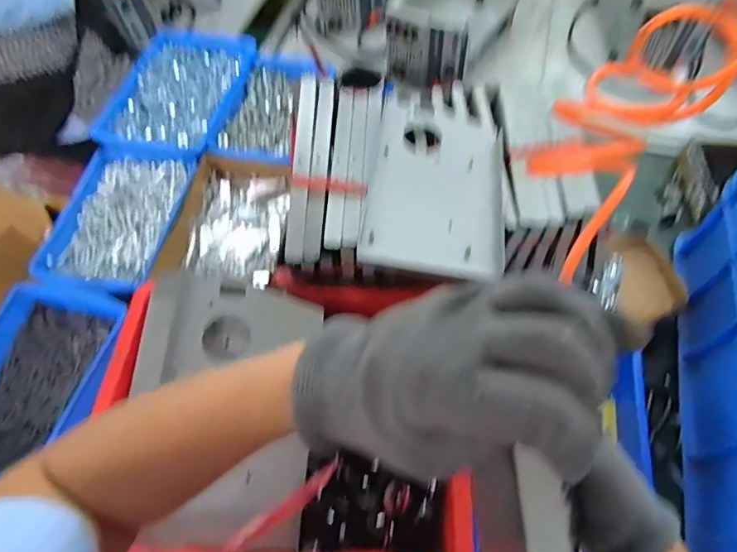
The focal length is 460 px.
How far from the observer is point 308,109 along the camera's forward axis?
61.4cm

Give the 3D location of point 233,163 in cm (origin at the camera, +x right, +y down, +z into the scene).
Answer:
(-23.1, -19.5, 80.6)

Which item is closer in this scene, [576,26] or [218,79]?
[218,79]

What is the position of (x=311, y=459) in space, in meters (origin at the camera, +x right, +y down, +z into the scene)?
(-0.058, 0.191, 0.494)

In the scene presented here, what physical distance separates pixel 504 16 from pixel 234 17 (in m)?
0.692

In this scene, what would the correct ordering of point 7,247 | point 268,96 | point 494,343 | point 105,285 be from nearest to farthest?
point 494,343 → point 105,285 → point 268,96 → point 7,247

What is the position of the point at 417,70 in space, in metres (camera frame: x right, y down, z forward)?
(0.100, -0.411, 0.905)

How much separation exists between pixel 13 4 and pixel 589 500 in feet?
3.748

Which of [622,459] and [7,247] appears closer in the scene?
[622,459]

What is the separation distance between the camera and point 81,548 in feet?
0.821

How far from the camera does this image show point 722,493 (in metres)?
0.500

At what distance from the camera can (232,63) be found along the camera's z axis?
3.012ft

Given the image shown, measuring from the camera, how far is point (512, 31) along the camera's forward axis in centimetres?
98.8

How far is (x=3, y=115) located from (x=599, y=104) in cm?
102.4

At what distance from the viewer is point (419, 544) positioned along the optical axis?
52.2 centimetres

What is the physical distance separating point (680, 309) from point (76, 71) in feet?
3.791

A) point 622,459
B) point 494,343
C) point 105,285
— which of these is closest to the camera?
point 494,343

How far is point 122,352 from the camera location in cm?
56.8

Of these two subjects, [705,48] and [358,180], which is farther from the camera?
[705,48]

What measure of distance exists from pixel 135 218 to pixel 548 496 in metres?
0.765

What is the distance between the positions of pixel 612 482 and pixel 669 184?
2.196 ft

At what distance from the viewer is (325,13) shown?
3.278 ft

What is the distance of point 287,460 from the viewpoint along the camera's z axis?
498 millimetres
